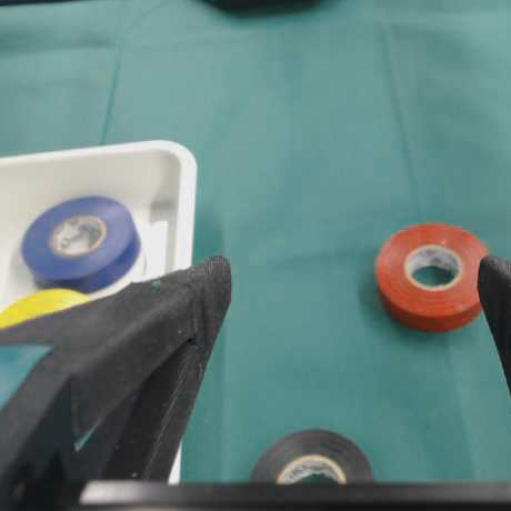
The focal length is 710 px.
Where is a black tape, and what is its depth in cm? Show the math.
Location: (309, 453)
Endpoints: (261, 457), (364, 457)
Size in pixels = 364 - 261 = 103 px
Real size ≈ 5.5 cm
Depth = focal length · real size / size in pixels = 710 · 5.5 / 103 = 37.9 cm
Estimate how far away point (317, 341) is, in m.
0.444
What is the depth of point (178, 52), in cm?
64.1
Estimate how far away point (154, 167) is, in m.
0.507
